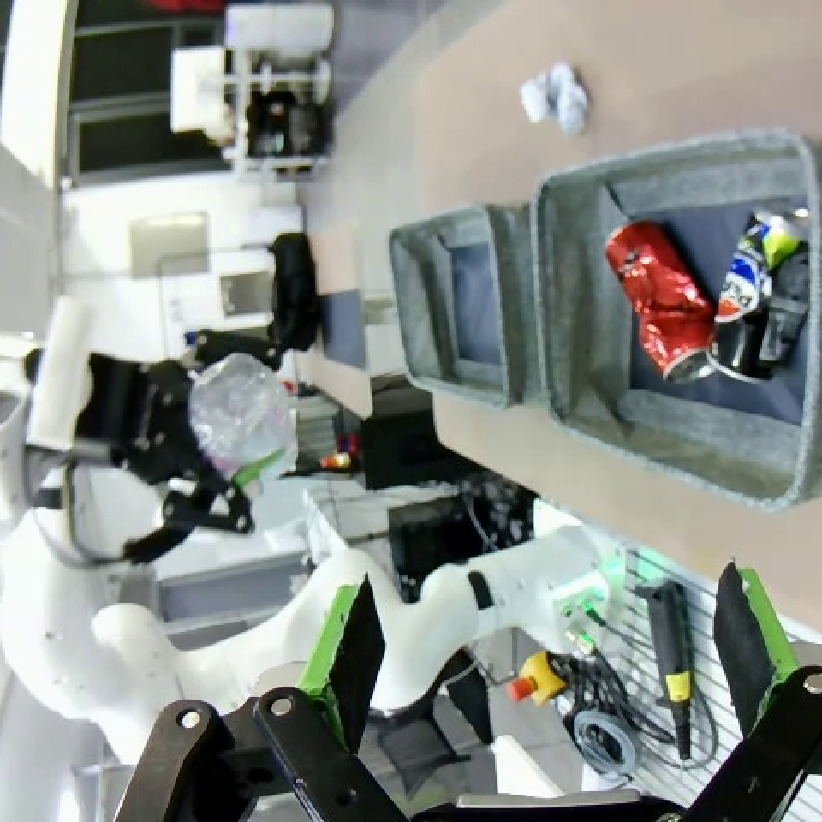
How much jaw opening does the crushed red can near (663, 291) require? 5 cm.
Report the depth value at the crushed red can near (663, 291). 46 cm.
